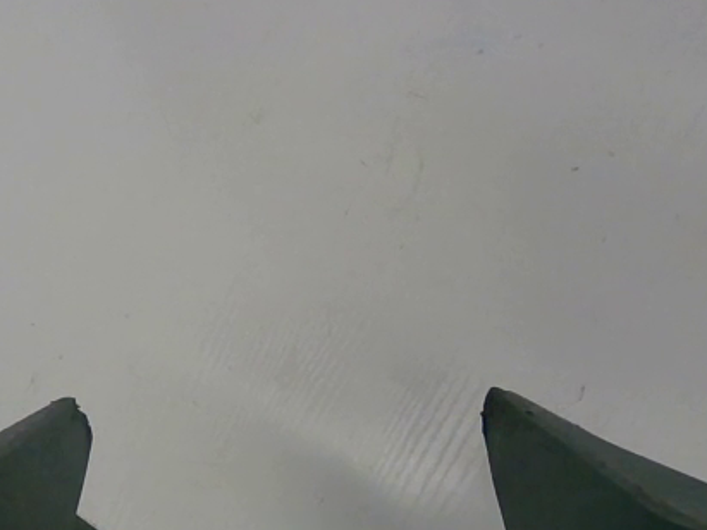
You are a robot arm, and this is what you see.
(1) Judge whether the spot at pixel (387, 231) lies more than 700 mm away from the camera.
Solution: no
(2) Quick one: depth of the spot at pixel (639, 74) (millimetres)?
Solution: 324
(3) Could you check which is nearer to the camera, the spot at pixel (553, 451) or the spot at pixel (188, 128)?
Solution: spot at pixel (553, 451)
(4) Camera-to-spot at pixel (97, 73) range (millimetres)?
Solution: 397
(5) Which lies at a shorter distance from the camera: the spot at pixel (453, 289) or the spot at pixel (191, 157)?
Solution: spot at pixel (453, 289)
